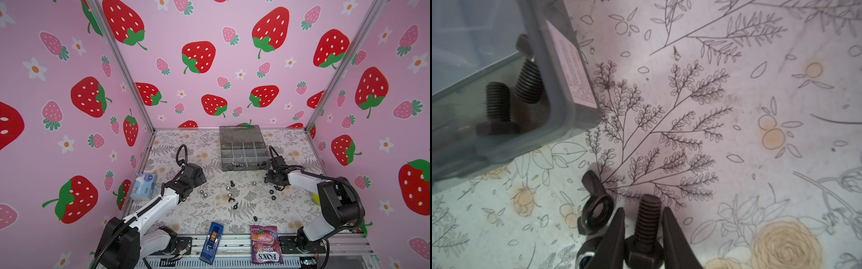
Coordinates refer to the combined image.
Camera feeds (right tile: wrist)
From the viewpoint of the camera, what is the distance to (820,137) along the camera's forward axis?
8.7cm

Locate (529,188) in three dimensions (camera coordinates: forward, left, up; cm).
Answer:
(10.9, 8.2, -3.9)

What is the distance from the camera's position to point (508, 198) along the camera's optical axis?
111 millimetres

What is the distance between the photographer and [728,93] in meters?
0.092

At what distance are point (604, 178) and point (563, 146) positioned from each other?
0.036 metres

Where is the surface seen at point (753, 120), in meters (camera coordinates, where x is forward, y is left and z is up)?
(0.091, -0.066, 0.006)

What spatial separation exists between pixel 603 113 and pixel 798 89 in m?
0.118

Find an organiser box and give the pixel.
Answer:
[569,76]

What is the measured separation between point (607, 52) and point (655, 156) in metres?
0.071

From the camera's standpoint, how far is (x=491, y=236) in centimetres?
11.3

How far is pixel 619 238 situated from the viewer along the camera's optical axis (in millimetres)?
70

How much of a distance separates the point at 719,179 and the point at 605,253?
0.240 feet

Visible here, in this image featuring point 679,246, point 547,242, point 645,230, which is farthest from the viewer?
point 547,242

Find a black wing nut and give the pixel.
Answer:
[595, 209]

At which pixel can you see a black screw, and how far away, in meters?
(647, 229), 0.088 meters

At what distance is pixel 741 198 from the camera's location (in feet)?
0.305

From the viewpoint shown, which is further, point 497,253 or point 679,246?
point 497,253

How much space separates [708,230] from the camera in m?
0.096

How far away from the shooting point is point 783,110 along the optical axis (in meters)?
0.089

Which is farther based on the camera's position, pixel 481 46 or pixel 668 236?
pixel 481 46
